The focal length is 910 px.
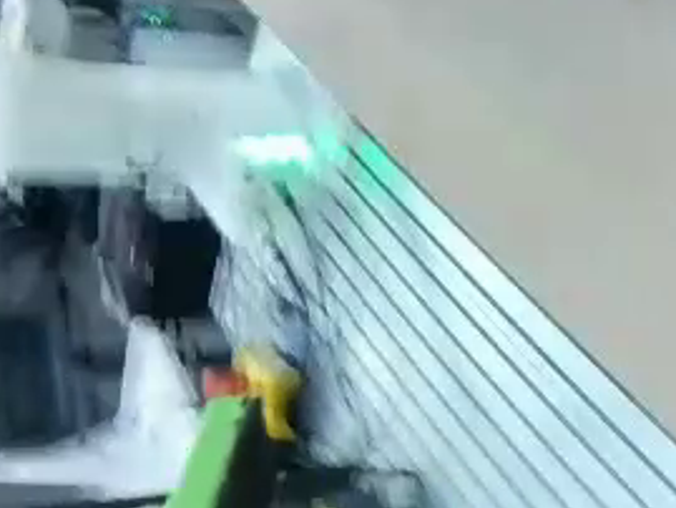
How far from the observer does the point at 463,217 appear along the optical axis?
1.730ft

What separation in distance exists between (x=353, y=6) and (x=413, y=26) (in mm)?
77

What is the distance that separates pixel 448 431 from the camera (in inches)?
31.06

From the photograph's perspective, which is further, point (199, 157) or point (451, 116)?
point (199, 157)

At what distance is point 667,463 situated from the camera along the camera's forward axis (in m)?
0.57

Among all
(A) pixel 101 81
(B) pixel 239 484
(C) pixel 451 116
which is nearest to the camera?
(B) pixel 239 484

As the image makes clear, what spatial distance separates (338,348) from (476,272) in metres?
0.26

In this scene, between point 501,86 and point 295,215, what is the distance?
0.51 m

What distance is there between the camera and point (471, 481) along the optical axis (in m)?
0.76

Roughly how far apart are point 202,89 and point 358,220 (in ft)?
0.69

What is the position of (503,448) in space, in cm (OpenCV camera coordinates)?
(13.2, 16.1, 72.2)

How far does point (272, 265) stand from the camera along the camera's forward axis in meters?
1.07

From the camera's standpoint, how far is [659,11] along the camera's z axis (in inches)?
15.24

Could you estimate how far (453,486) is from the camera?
0.78 metres

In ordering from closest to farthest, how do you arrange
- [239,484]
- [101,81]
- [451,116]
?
1. [239,484]
2. [451,116]
3. [101,81]

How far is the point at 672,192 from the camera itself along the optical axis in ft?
1.28

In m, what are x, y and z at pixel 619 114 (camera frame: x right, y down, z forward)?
(0.134, -0.066, 0.415)

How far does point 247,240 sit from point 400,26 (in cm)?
47.0

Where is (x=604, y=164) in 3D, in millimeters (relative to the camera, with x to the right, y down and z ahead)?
(129, -42, 427)

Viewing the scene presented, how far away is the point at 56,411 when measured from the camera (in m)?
2.68

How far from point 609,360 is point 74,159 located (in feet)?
1.88

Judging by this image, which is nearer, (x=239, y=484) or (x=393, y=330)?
(x=239, y=484)
